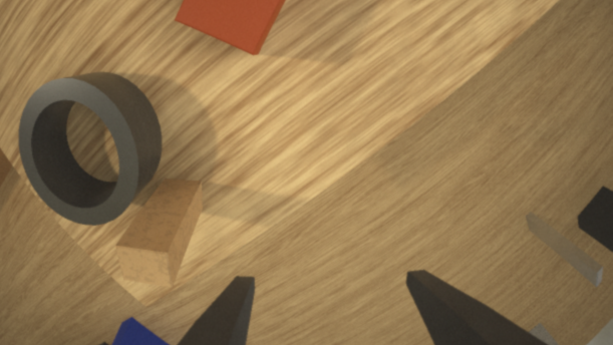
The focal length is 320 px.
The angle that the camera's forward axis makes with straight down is 23°.
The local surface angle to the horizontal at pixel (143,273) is 0°.
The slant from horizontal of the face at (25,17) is 0°.
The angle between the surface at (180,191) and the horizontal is 90°.
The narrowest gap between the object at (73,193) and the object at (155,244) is 0.9 centimeters.
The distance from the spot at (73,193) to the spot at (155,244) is 10.4 centimeters.
